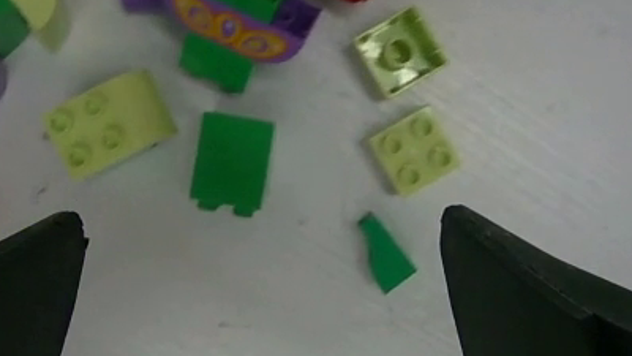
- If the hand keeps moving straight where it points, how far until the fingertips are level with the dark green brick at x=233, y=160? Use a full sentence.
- Projected onto the approach axis, the distance from the fingertips to the dark green brick at x=233, y=160 comes to 87mm.
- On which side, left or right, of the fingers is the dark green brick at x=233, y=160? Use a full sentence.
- To grasp the dark green brick at x=233, y=160, the jaws have to slide left.
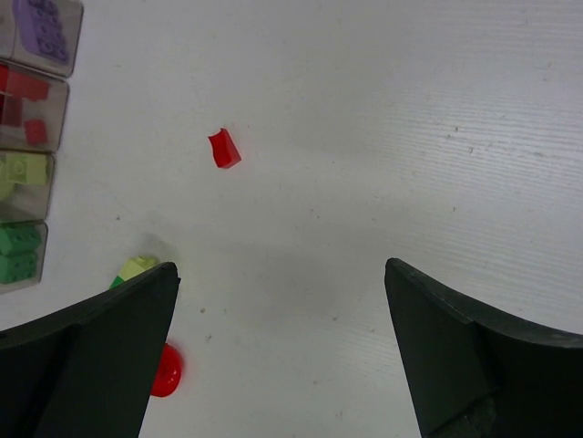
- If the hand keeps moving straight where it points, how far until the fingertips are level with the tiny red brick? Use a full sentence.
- Projected onto the approach axis, the distance from the fingertips to the tiny red brick comes to 165mm.
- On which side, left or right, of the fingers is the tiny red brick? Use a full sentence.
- To grasp the tiny red brick, the jaws have to slide left.
